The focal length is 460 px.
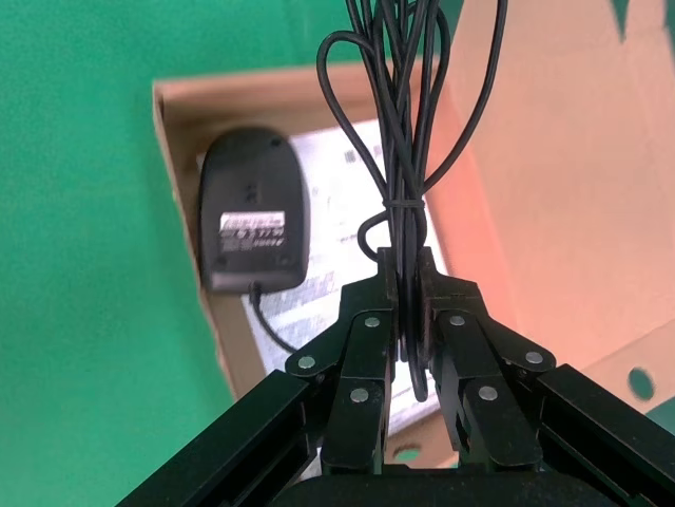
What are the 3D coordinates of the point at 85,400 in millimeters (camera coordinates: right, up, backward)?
(-131, -77, -250)

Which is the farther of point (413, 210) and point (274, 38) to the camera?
point (274, 38)

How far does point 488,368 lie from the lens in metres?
0.094

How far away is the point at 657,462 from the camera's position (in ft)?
0.227

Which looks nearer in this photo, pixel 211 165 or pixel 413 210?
pixel 413 210

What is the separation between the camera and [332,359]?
103 mm

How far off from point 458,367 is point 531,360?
0.055 ft

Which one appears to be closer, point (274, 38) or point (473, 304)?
point (473, 304)

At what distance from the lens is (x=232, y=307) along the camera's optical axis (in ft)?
0.922

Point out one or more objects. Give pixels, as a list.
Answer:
- mouse [253, 208]
- cord [407, 127]

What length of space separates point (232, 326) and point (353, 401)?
20.4 centimetres

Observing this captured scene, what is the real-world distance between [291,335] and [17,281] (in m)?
0.146

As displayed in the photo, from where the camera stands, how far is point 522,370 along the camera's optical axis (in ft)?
0.312

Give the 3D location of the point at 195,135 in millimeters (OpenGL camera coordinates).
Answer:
(-85, 71, -285)

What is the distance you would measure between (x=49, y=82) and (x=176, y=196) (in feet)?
0.290

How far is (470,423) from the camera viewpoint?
0.271 ft

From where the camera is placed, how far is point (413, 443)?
0.312 metres

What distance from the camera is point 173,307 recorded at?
0.272 metres
